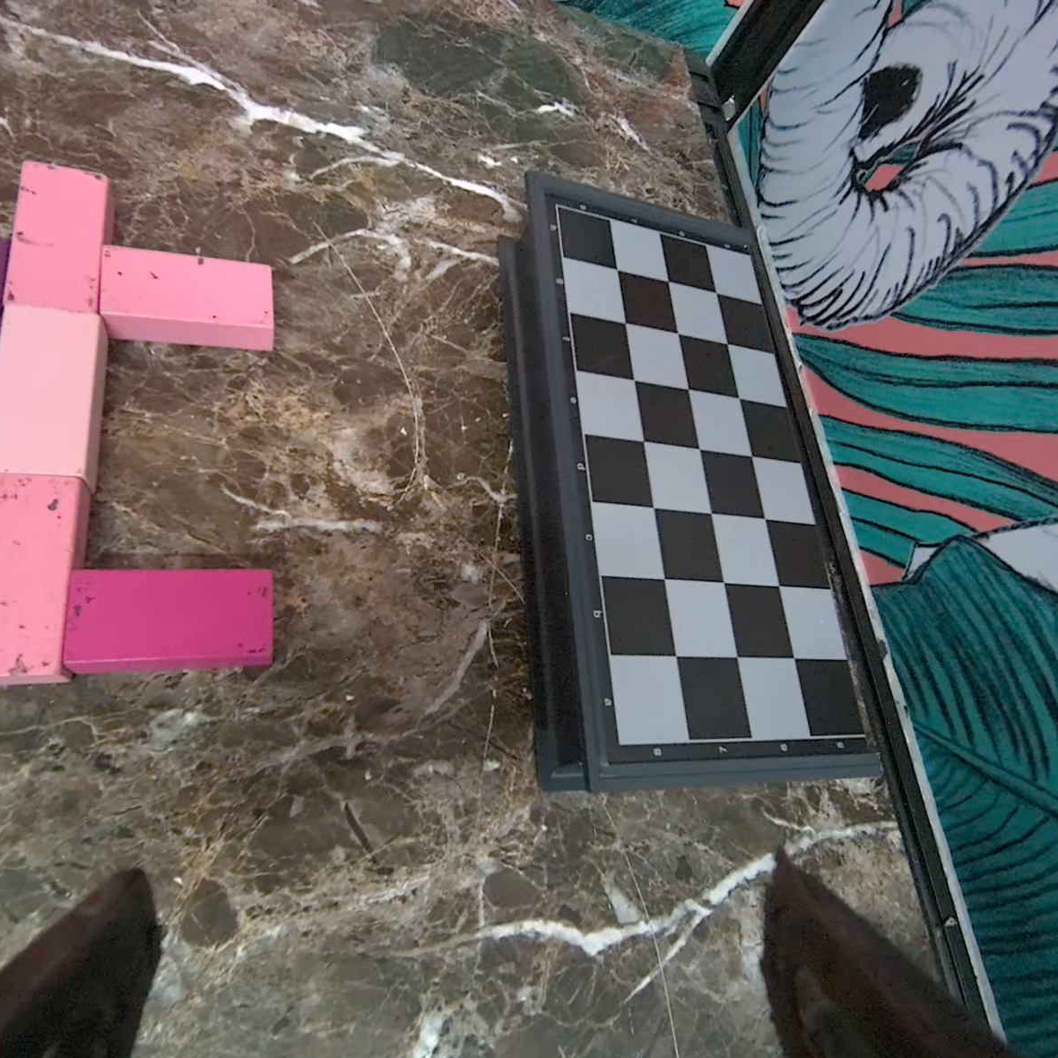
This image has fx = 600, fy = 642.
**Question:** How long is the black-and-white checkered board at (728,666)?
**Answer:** 0.221 m

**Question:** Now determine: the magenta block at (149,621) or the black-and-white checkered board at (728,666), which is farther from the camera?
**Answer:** the black-and-white checkered board

